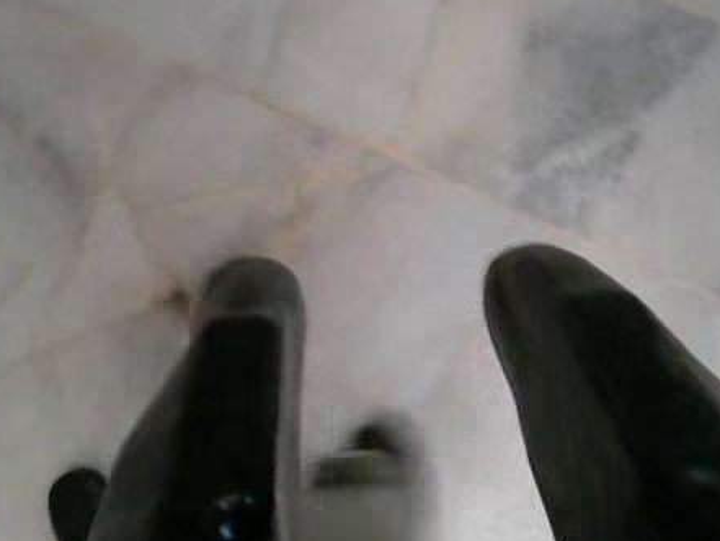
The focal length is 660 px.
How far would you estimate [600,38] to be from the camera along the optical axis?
2.164ft

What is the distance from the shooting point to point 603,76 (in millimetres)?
657

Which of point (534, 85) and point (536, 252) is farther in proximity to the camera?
point (534, 85)

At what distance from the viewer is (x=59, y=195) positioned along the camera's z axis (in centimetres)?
66.1

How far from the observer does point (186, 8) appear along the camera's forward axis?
674 millimetres

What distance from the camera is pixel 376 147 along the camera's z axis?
656mm

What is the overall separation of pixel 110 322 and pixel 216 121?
0.230 metres

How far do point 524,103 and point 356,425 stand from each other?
35.6 centimetres

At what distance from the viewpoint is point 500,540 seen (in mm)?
631

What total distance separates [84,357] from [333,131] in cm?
33.9

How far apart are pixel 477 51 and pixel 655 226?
24.3cm

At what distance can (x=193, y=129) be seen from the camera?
2.171ft

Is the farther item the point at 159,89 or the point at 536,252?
the point at 159,89

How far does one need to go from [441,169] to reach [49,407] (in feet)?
1.511

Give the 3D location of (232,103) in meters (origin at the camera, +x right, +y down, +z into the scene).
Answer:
(-0.130, -0.169, 0.662)

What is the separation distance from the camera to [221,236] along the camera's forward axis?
653 millimetres

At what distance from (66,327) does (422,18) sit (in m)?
0.477

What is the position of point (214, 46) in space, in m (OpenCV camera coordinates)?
(-0.150, -0.230, 0.668)

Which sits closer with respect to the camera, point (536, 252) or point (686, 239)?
point (536, 252)

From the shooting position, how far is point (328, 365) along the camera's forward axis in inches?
25.34

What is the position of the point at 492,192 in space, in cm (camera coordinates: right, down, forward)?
(12.9, -7.6, 65.1)
